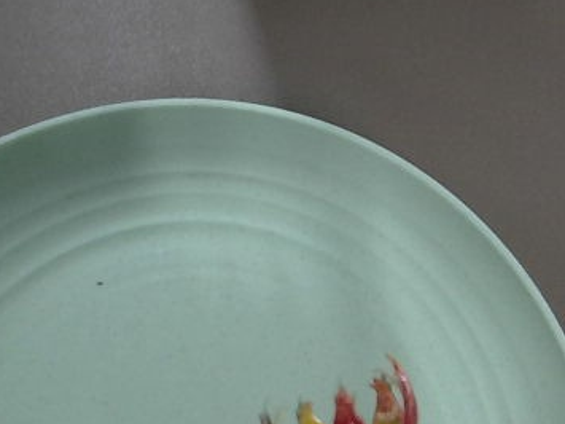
In this photo, does pixel column 374, row 306 lie less than 10 cm from the point the shot was taken from? -> nope
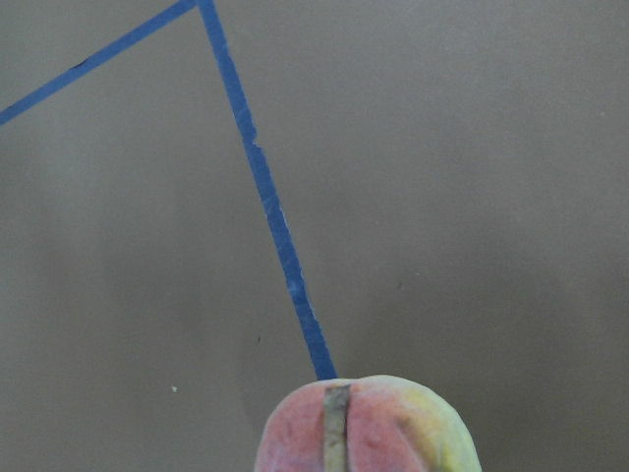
In this photo, does pixel column 300, row 422 lie less than 8 cm from the point the shot was taken from? -> nope
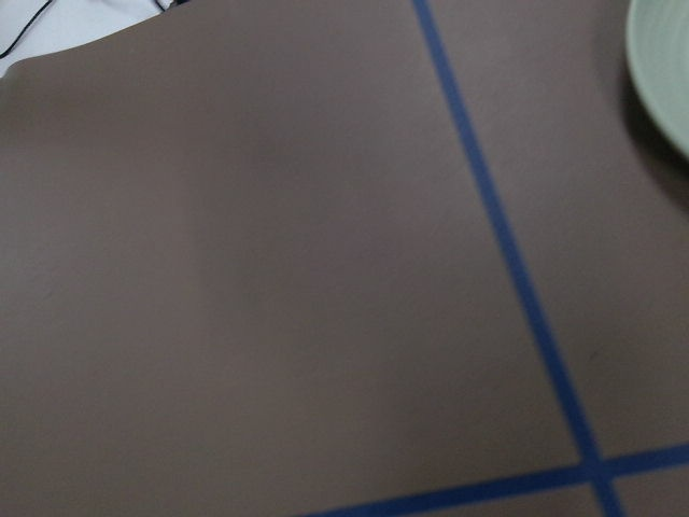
In this photo, does pixel column 210, row 241 lie less than 70 cm from the point the shot was taken from? -> yep
